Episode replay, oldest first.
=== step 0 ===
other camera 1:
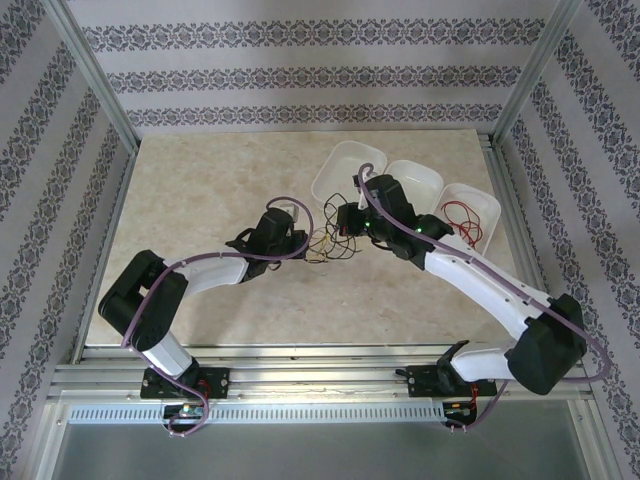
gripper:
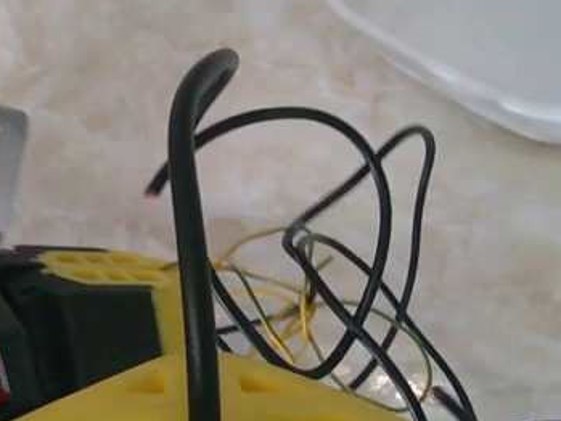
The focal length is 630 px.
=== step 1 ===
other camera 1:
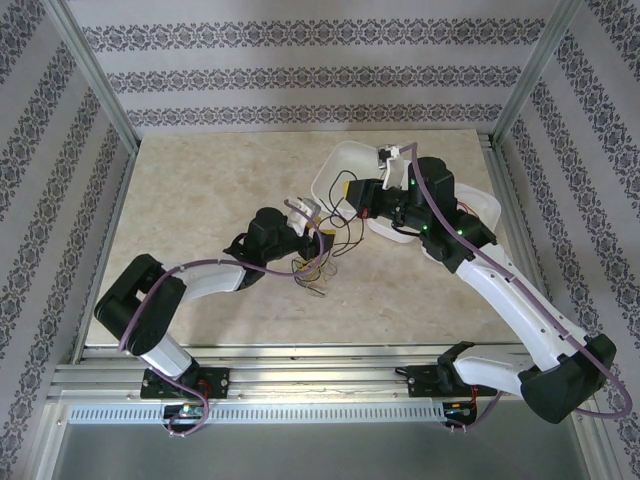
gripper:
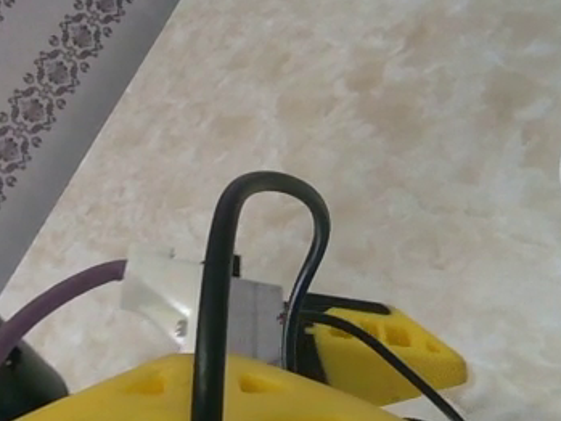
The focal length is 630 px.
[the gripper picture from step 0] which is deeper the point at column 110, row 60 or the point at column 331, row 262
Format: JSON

{"answer": "point at column 110, row 60"}

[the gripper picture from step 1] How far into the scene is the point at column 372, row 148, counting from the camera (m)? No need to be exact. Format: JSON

{"answer_m": 0.54}

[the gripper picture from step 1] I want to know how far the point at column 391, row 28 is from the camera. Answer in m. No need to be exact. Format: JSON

{"answer_m": 0.59}

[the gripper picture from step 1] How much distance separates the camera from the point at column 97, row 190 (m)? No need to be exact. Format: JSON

{"answer_m": 0.72}

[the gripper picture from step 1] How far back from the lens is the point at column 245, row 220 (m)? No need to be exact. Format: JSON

{"answer_m": 0.57}

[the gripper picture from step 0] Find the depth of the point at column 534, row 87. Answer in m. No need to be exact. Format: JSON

{"answer_m": 0.30}

